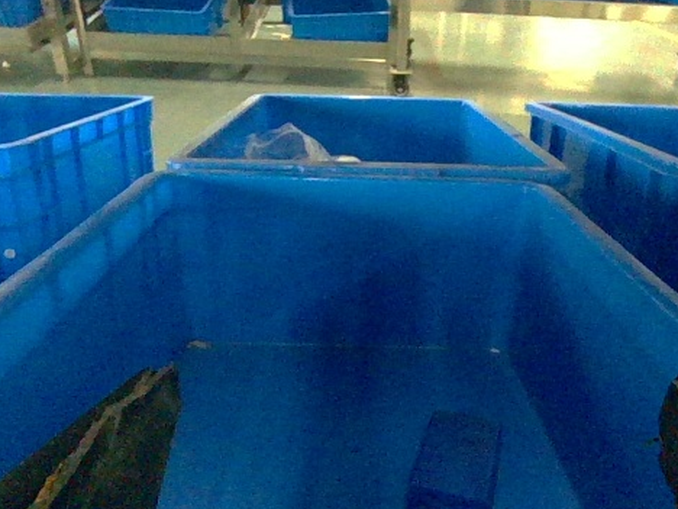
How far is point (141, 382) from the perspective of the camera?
0.089m

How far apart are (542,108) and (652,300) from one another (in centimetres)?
65.1

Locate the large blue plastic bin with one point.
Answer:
[331, 266]

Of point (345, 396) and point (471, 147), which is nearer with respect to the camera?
point (345, 396)

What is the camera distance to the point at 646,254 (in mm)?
549

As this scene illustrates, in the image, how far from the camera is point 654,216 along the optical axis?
532 millimetres

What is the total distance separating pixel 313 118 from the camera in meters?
0.932

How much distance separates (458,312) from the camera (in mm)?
508

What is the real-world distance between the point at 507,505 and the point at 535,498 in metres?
0.019

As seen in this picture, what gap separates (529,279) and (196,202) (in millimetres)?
274

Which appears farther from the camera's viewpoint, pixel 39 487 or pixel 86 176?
pixel 86 176

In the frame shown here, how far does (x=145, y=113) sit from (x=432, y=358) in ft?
2.090

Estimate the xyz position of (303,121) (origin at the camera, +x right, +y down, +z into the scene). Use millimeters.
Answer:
(-55, -211, 935)

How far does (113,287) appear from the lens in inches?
14.70

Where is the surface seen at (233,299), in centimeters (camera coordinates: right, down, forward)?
(-9.0, 3.9, 51.3)

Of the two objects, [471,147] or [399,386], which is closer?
[399,386]

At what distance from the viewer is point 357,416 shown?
1.444 ft

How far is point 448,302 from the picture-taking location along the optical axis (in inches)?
19.93
